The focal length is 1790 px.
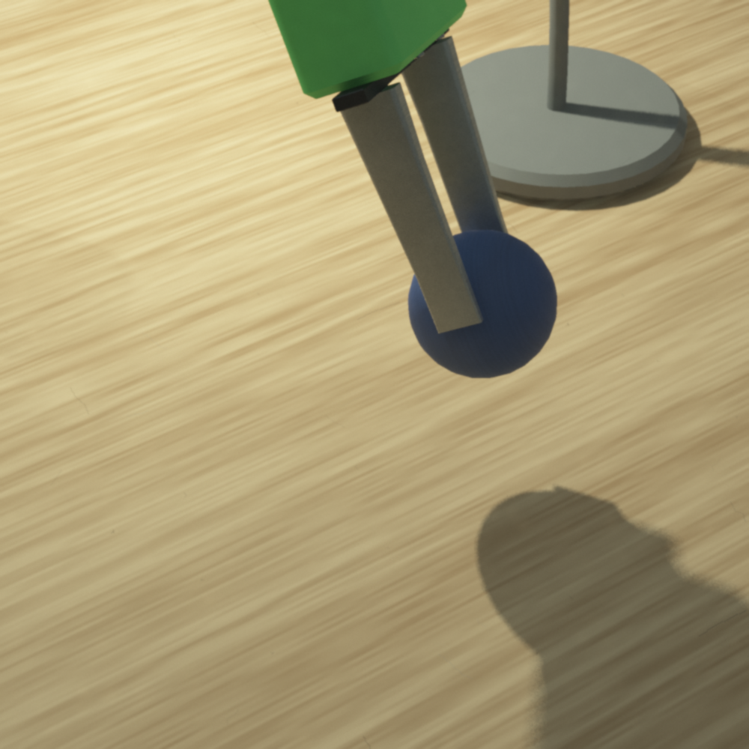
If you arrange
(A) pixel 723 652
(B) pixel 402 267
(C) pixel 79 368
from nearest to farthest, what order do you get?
(A) pixel 723 652 < (C) pixel 79 368 < (B) pixel 402 267

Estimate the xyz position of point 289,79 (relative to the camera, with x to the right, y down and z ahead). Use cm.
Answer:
(-5.3, -18.4, 111.6)

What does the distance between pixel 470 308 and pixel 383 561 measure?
0.123 meters

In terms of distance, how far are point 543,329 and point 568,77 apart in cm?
33.8

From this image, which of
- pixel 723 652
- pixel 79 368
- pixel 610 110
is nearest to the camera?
pixel 723 652

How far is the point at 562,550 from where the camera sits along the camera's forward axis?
0.802 metres

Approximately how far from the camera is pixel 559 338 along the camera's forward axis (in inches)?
36.08

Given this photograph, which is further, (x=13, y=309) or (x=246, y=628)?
(x=13, y=309)

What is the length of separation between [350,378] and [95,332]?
138 millimetres

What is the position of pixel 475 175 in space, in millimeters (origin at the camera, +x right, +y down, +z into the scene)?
(46, -91, 815)

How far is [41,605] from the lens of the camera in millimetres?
781

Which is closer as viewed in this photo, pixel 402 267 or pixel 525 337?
pixel 525 337

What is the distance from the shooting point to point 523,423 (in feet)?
2.846

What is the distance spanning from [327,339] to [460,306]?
16.8 cm

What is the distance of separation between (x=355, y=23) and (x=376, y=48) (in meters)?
0.013

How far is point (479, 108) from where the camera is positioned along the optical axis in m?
1.053

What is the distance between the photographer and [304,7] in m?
0.709

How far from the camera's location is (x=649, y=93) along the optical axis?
3.485 ft

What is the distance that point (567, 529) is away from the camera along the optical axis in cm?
81.2

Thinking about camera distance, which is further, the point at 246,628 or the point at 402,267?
the point at 402,267

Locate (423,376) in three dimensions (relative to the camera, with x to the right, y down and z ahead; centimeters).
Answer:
(2.5, 0.1, 89.5)

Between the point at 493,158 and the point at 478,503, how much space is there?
26.1 cm

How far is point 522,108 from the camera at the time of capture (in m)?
1.052
